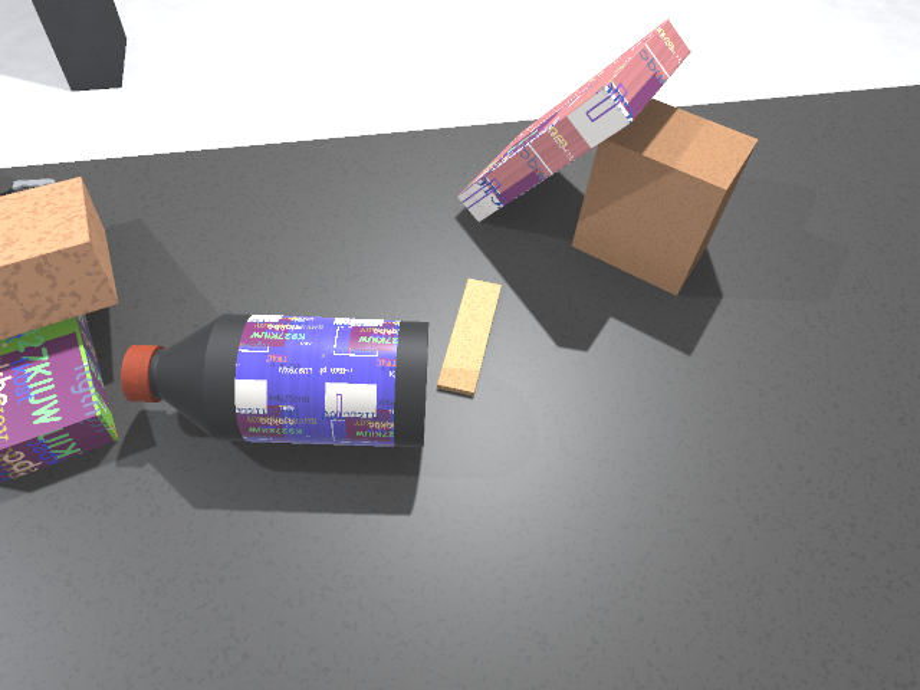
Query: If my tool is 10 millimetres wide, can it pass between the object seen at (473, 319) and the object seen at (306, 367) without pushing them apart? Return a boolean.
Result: false
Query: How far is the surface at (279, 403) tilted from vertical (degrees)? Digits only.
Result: 35
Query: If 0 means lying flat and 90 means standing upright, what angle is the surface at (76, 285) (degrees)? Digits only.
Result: 69
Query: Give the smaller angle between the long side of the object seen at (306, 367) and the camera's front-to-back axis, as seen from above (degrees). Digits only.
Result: 86
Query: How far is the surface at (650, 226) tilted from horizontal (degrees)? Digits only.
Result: 90
